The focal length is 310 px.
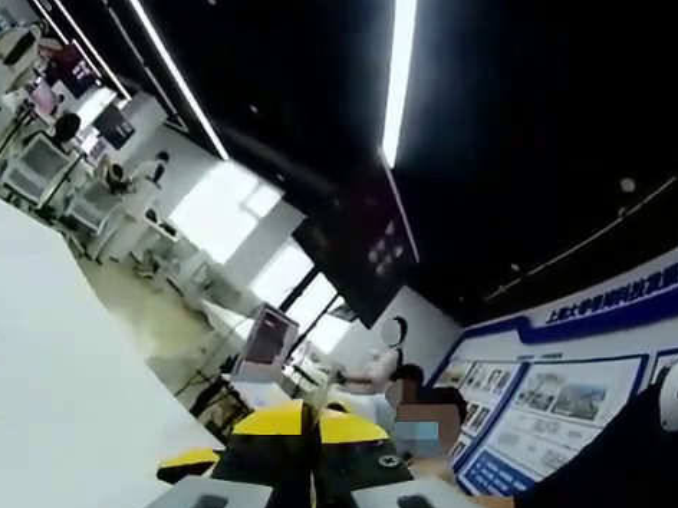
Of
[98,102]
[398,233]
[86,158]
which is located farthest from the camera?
[98,102]

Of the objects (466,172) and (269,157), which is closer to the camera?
(466,172)

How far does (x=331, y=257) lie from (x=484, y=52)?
1726 mm

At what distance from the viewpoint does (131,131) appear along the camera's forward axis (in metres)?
2.74

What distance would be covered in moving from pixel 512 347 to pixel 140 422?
2949 mm

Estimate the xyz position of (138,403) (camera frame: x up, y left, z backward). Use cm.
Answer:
(-31.0, 40.6, -46.9)

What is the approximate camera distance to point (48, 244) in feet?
2.05

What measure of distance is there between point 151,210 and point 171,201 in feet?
3.83

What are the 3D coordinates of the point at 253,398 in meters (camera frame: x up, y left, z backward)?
(-0.390, 0.224, -0.731)

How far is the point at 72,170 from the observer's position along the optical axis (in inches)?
94.14

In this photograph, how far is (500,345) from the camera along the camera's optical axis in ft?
9.10

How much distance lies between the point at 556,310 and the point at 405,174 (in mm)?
1964

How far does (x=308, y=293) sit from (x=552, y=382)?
12.275 ft

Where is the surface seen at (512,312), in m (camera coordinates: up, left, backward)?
(-0.632, -1.967, -2.993)

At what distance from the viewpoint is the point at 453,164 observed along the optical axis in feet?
8.11

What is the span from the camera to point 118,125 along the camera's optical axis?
2517 millimetres

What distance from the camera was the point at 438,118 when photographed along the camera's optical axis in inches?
85.12

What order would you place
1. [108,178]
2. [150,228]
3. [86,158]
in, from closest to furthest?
[108,178] → [86,158] → [150,228]

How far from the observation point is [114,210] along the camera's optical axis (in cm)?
263.2

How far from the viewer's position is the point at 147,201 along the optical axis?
9.744 feet

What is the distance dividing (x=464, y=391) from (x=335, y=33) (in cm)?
358.1

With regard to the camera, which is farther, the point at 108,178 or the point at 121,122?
the point at 121,122

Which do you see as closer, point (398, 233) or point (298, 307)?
point (398, 233)
